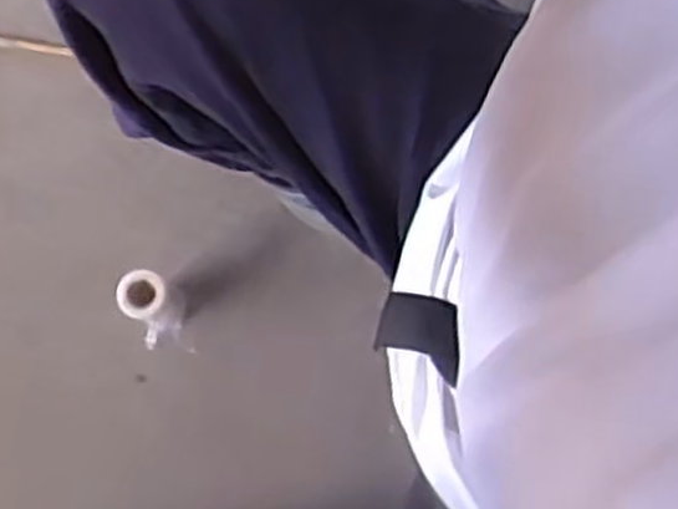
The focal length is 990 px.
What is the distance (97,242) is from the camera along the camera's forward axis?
91.1cm

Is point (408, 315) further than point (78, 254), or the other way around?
point (78, 254)

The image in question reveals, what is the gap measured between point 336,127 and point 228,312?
39.5cm

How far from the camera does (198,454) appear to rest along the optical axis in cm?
91.9

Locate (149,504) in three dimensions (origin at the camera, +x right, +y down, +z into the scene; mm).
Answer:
(-173, 229, 918)

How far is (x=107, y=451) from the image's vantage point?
92.4cm

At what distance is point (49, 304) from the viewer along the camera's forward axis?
0.92 metres

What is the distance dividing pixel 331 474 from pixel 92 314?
26.3 cm

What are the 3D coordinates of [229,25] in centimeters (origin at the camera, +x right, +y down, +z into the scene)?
(-5.6, -11.7, 50.7)

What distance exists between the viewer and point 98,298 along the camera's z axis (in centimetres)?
91.2

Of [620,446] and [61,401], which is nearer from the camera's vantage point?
[620,446]

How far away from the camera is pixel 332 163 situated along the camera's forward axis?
560mm

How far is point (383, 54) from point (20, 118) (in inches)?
22.87

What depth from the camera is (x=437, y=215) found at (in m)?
0.52

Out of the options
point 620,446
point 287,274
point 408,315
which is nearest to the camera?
point 620,446

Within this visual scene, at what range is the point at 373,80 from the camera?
0.54 m

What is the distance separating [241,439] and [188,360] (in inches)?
3.47

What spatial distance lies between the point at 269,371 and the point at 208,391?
60mm

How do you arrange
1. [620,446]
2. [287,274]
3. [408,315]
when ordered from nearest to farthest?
[620,446] → [408,315] → [287,274]

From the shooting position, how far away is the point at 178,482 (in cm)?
91.9

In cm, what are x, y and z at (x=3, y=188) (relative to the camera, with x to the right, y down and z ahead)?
(-33.0, -6.5, 98.4)

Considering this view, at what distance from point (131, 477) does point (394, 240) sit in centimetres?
45.1

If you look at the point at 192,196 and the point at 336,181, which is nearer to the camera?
the point at 336,181
